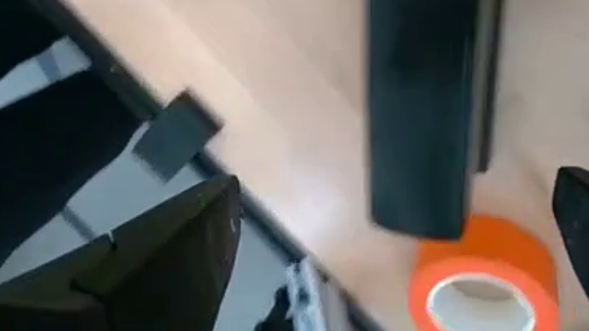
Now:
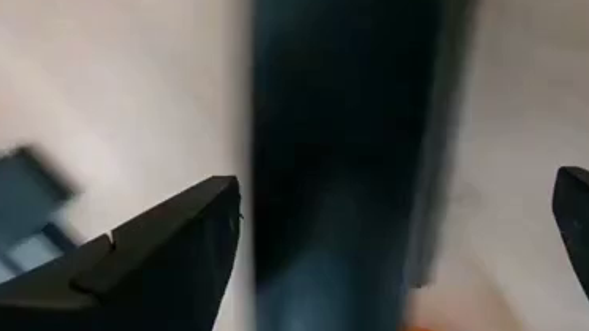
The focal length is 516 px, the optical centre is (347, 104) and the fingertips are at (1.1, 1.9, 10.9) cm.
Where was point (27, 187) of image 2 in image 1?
[188, 123]
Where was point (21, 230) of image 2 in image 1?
[181, 157]
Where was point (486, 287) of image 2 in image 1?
[529, 174]
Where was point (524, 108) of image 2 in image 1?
[549, 31]
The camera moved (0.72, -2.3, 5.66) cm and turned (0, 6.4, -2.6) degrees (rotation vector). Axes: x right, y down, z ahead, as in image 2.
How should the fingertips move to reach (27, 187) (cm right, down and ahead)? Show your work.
Match in image 1: (188, 123)
Lens distortion: small
With the camera's turn undone = (188, 123) rotated by (0, -6.4, 2.6) degrees = (122, 115)
Disparity in x = 122 − 27 = 95 px
Pixels from centre = 122 − 347 = -225 px
Depth = (focal length × move right − pixels from centre × move ahead) / disparity = (516 × 0.72 − (-225) × 5.66) / 95 = (371.52 − (-1273.5)) / 95 = 1645.02 / 95 = 17.3 cm
Right of the camera = (x − centre x) × depth / focal length = (27 − 347) × 17.3 / 516 = -10.7 cm
Down from the camera = (y − centre y) × depth / focal length = (187 − 104) × 17.3 / 516 = 2.8 cm
From the fingertips = (right, down, depth) − fingertips = (-10.7, 2.8, 17.3) − (1.1, 1.9, 10.9) = (-11.8, 0.9, 6.4) cm
Is that point where the fingertips would close? no
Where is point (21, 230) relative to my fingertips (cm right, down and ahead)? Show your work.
Match in image 1: (181, 157)
Lens distortion: small
With the camera's turn undone = (181, 157) rotated by (0, -6.4, 2.6) degrees = (112, 150)
Disparity in x = 112 − 21 = 91 px
Pixels from centre = 112 − 347 = -235 px
Depth = (focal length × move right − pixels from centre × move ahead) / disparity = (516 × 0.72 − (-235) × 5.66) / 91 = (371.52 − (-1330.1)) / 91 = 1701.62 / 91 = 18.7 cm
Right of the camera ≈ -12.0 cm
Down from the camera ≈ 4.6 cm
From the fingertips = (right, down, depth) − fingertips = (-12.0, 4.6, 18.7) − (1.1, 1.9, 10.9) = (-13.1, 2.7, 7.8) cm
Is that point where the fingertips would close? no
